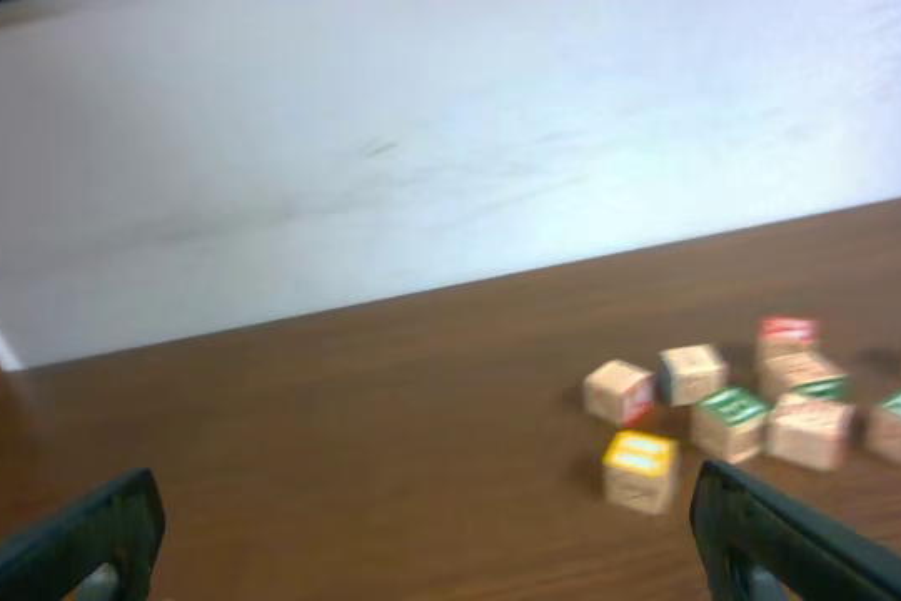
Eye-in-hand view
Would a small pan to the left move the yellow-faced cube at column 641, row 453 closer to the edge of the picture?
Yes
If you push the yellow-faced cube at column 641, row 453 sideways from its left side, as seen from the camera, does it move toward the gripper or away from the gripper?
Away from the gripper
